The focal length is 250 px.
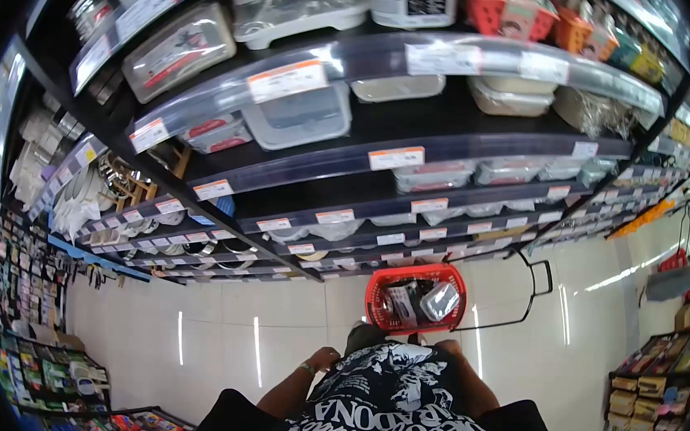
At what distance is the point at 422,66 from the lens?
0.251m

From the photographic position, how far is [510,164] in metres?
0.478

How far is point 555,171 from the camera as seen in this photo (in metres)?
0.511

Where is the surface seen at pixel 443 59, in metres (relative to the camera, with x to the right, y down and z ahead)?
(0.114, -0.184, 0.240)

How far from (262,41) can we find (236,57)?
0.168 ft

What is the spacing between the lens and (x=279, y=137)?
1.506 feet

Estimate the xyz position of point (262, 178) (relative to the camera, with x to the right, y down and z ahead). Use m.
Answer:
(-0.166, -0.075, 0.487)

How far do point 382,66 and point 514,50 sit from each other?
0.588 ft

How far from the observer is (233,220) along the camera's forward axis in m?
0.677

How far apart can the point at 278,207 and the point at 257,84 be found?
0.526m

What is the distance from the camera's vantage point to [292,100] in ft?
1.451

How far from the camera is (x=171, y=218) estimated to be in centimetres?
75.3

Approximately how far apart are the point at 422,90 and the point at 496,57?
21.6 centimetres

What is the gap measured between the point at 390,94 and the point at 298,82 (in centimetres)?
24.2

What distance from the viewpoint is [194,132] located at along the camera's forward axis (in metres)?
0.429

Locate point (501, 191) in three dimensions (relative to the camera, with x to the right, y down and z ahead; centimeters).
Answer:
(45.5, -7.3, 63.7)

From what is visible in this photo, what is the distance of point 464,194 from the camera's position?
625 millimetres

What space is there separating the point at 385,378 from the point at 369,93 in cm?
50.9
